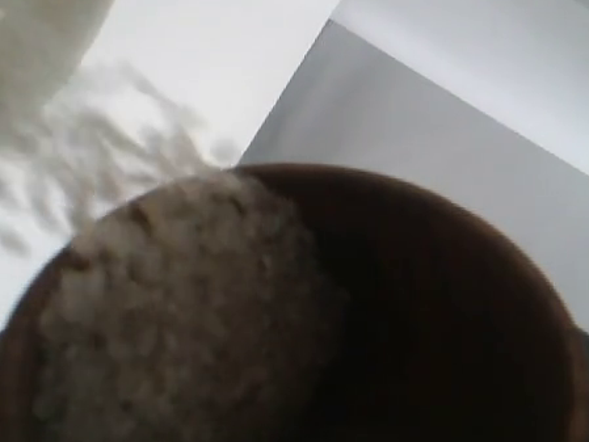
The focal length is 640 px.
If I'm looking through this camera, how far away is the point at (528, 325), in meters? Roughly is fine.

about 0.09 m

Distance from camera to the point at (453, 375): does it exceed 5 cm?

yes

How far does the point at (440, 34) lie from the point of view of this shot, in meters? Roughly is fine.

about 0.35 m

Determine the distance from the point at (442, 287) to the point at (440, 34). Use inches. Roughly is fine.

about 11 in

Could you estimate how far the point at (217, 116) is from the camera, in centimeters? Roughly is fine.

about 33 cm

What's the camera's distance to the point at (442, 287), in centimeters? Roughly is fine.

about 11 cm

